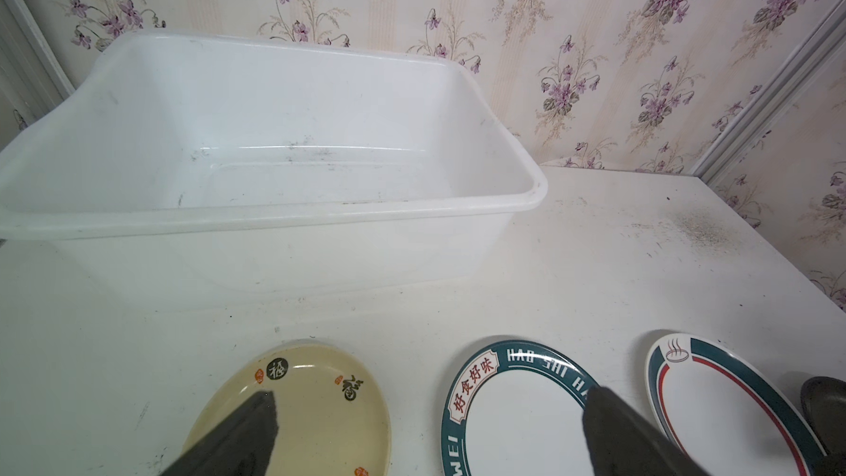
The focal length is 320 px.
[request] Operator question: is the lettered plate at (729, 419) on the right of the gripper?
1: No 2: Yes
[reply] 2
[request] Tell me how much farther the gripper must advance to line up with the lettered plate at (729, 419).
1: 0.153 metres 2: 0.106 metres
[reply] 1
